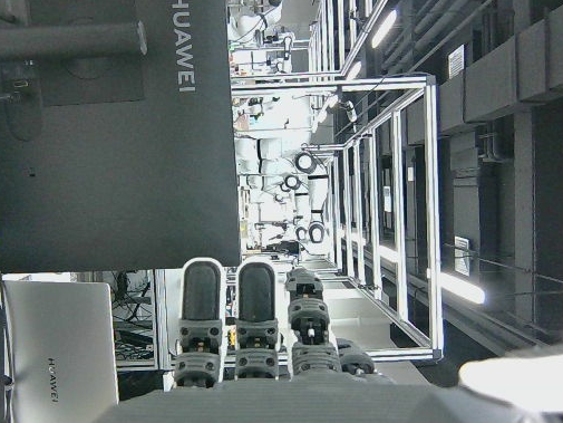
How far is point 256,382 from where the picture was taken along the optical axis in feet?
0.325

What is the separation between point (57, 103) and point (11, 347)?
41.3cm

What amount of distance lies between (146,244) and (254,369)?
1.572 ft

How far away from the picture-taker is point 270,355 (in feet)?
0.637

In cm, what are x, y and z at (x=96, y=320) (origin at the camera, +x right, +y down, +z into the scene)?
(-28.8, 17.0, 78.6)

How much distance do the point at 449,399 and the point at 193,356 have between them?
12.9cm

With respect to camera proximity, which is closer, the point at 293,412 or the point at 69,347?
the point at 293,412

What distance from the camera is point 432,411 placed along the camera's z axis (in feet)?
0.236

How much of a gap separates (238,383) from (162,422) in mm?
20

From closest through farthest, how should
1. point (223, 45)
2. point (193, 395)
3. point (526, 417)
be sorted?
point (526, 417) < point (193, 395) < point (223, 45)

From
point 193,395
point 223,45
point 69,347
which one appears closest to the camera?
point 193,395

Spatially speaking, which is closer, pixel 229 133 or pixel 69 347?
pixel 229 133

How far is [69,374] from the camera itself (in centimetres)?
79.5

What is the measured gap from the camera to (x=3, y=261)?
2.099 feet

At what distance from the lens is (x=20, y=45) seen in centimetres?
52.2

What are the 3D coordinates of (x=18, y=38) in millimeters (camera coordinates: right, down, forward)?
(-268, -176, 521)

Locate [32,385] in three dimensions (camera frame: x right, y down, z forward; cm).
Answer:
(-39.5, 27.7, 79.3)

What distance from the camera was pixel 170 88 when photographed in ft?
2.051

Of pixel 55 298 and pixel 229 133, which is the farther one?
pixel 55 298

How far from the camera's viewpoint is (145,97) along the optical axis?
626 millimetres

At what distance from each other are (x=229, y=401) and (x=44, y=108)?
2.058ft

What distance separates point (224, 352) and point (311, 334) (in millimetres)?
35

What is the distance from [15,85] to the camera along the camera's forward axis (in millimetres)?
618
